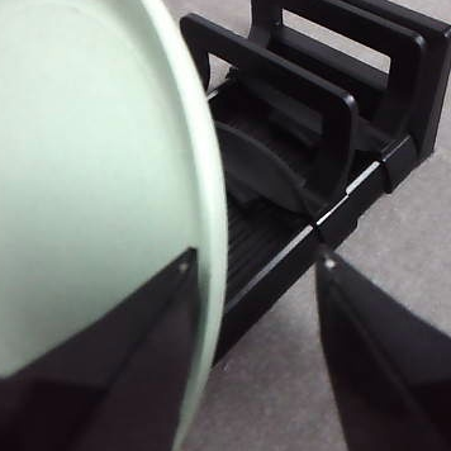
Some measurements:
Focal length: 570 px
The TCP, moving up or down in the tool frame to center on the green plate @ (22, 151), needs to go 0.3 centimetres up.
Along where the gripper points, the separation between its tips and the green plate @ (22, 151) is 6.7 centimetres.
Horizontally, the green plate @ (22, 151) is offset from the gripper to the left.
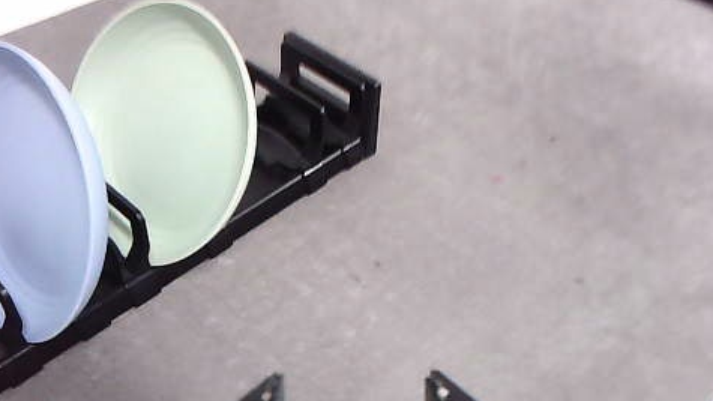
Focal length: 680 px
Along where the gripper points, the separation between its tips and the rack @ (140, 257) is 36.4 centimetres.
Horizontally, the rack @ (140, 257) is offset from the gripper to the left.
